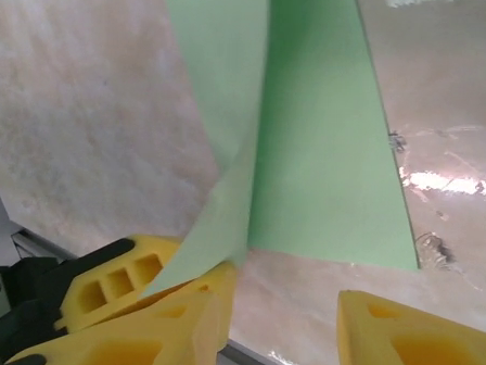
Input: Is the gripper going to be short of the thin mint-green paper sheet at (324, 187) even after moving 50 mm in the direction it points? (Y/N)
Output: Y
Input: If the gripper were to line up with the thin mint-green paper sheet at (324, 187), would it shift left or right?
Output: It's right for the thin mint-green paper sheet at (324, 187).
